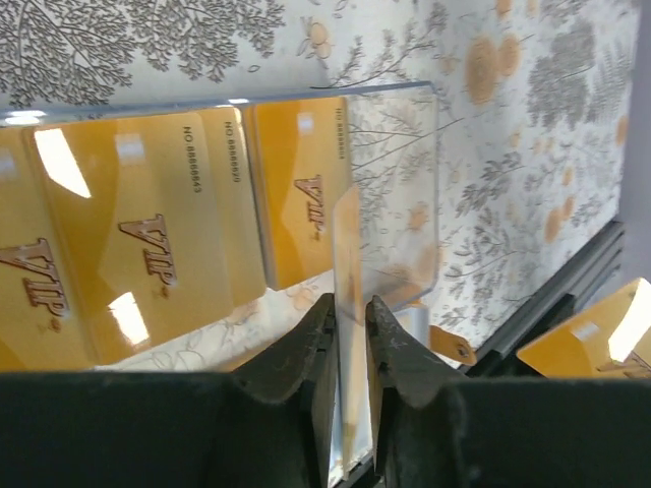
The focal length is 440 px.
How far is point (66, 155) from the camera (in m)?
0.137
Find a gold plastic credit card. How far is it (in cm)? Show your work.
Position in the image: (125, 168)
Endpoints: (111, 120), (179, 334)
Span in the image = √((179 − 111)² + (334 − 120)²) = 225 px
Actual span ≈ 8.3 cm
Distance = focal length × actual span ÷ span in the image = 440 × 8.3 ÷ 225 = 16.2 cm
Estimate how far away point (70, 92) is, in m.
0.145
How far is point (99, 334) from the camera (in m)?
0.156
